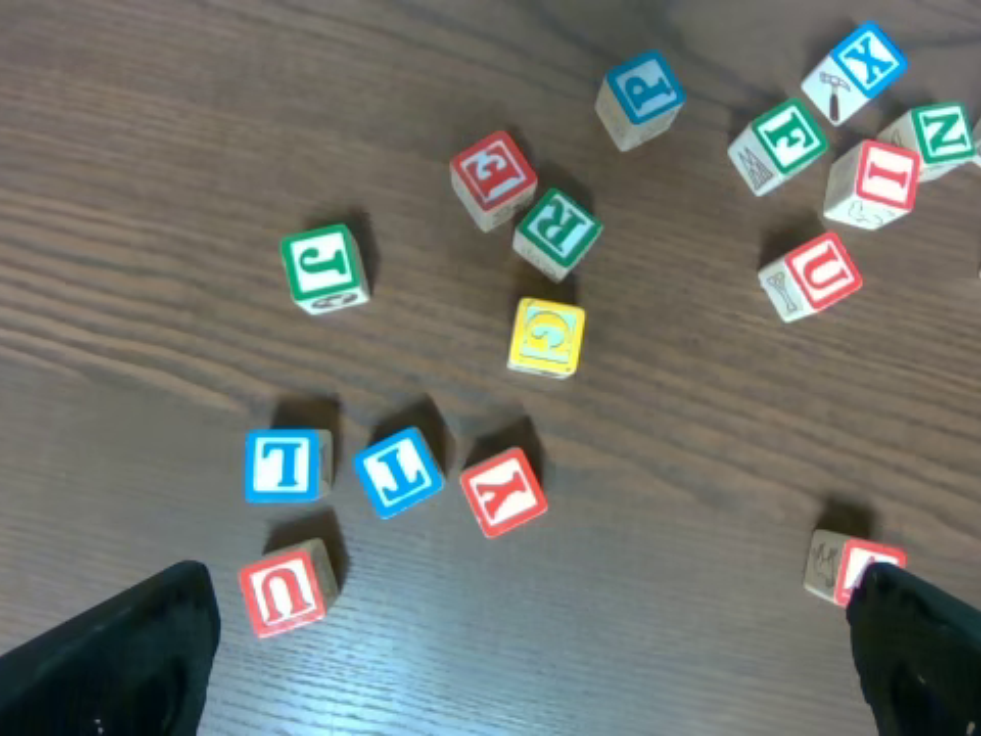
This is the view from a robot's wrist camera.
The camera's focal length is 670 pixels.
If you average the pixel positions of the cube at (865,62) and the red-lettered block at (503,489), is the result to the left or right of the cube at (865,62)?
[a] left
[b] right
a

Slicing the image top to bottom at a point between the red-lettered block at (503,489) and the cube at (865,62), would the cube at (865,62) be in the left or right half?
[a] left
[b] right
b

